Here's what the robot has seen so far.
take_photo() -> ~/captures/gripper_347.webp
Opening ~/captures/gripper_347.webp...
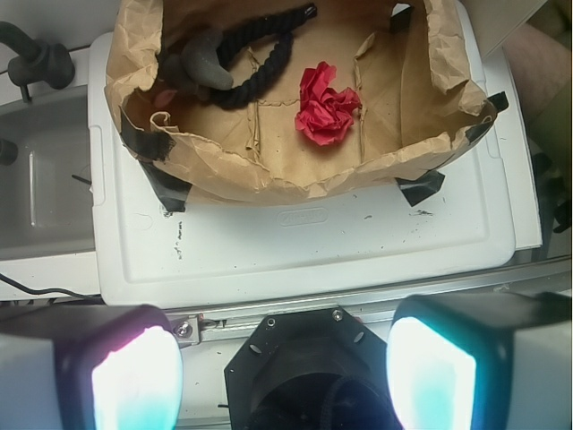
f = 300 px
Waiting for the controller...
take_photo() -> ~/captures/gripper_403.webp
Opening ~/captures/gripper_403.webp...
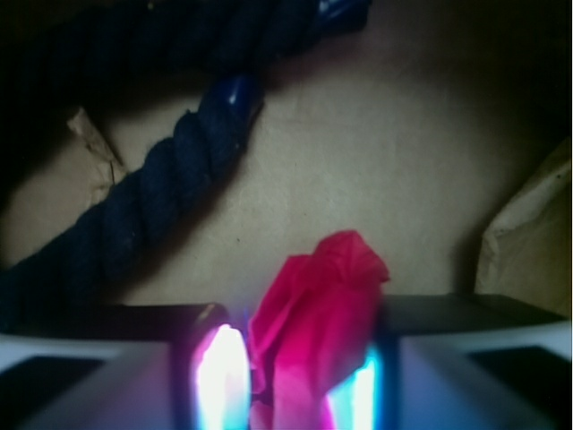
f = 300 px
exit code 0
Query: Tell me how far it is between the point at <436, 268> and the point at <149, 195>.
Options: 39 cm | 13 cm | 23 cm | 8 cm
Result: 8 cm
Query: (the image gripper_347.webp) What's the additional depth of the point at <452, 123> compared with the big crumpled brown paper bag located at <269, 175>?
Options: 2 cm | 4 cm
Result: 4 cm
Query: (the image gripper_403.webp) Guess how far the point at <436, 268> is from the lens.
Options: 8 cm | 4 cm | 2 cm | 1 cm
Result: 8 cm
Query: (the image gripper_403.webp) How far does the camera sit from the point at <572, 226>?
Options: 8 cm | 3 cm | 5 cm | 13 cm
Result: 8 cm
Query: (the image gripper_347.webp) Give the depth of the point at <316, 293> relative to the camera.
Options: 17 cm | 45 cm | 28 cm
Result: 28 cm
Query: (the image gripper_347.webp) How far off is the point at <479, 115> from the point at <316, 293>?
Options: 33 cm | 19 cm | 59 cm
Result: 19 cm
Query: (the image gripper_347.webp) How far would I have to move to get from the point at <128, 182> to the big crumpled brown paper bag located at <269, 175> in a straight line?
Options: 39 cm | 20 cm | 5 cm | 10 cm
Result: 20 cm
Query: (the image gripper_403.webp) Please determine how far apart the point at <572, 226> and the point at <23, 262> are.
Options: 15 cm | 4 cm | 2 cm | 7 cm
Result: 15 cm
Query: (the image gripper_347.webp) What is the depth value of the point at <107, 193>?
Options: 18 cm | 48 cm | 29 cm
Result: 29 cm
